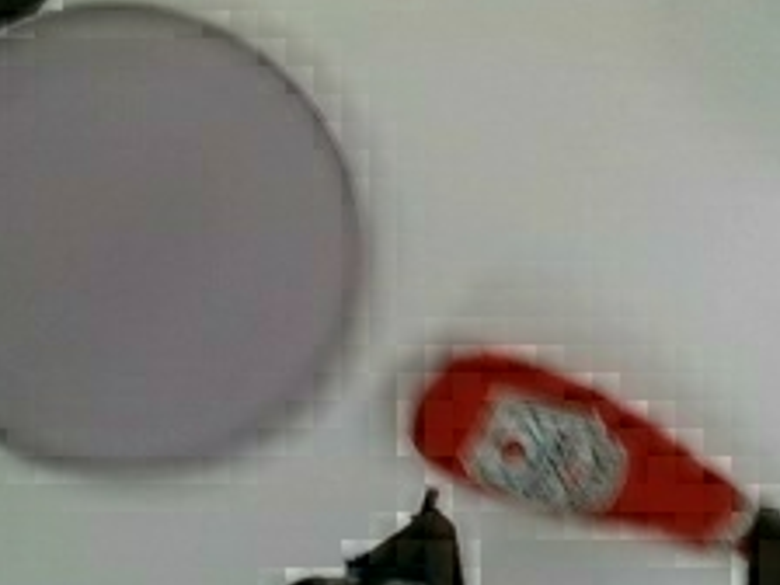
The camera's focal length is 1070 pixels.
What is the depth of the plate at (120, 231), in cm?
51.9
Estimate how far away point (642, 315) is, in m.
0.56
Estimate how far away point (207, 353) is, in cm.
53.6
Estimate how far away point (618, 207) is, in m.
0.57
